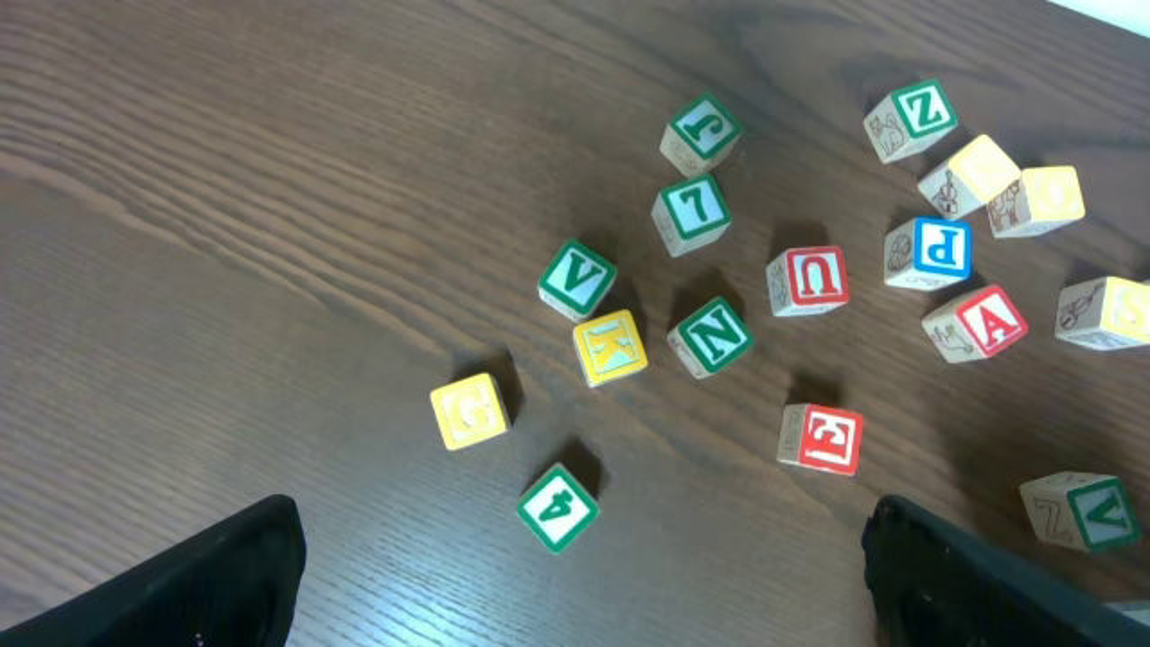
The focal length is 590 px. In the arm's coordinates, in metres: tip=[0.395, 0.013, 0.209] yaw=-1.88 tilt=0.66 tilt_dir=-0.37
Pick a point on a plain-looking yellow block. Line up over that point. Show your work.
Plain-looking yellow block: at (464, 401)
Spot straight below the gripper: (556, 472)
Error right in the picture ≈ -0.045 m
Error up in the picture ≈ 0.033 m
Picture right, in the arm's axes = (cos(yaw), sin(yaw)) = (cos(-1.88), sin(-1.88)) = (-0.304, -0.953)
Picture up, in the arm's axes = (-sin(yaw), cos(yaw)) = (0.953, -0.304)
Move = error right × picture right + error up × picture up = -0.045 × (-0.304, -0.953) + 0.033 × (0.953, -0.304) = (0.045, 0.033) m
New position = tip + move = (0.395, 0.013) + (0.045, 0.033) = (0.440, 0.046) m
Distance to move = √(0.045² + 0.033²) = 0.056 m
Lined up before moving (within 0.02 m)? 0.056 ≥ 0.02, so no
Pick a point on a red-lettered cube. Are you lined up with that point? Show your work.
Red-lettered cube: at (820, 439)
Spot straight below the gripper: (556, 472)
Error right in the picture ≈ 0.127 m
Error up in the picture ≈ 0.017 m
Picture right, in the arm's axes = (cos(yaw), sin(yaw)) = (cos(-1.88), sin(-1.88)) = (-0.304, -0.953)
Picture up, in the arm's axes = (-sin(yaw), cos(yaw)) = (0.953, -0.304)
Move = error right × picture right + error up × picture up = 0.127 × (-0.304, -0.953) + 0.017 × (0.953, -0.304) = (-0.022, -0.126) m
New position = tip + move = (0.395, 0.013) + (-0.022, -0.126) = (0.373, -0.113) m
Distance to move = √((-0.022)² + (-0.126)²) = 0.128 m
Lined up (within 0.02 m)? 0.128 ≥ 0.02, so no
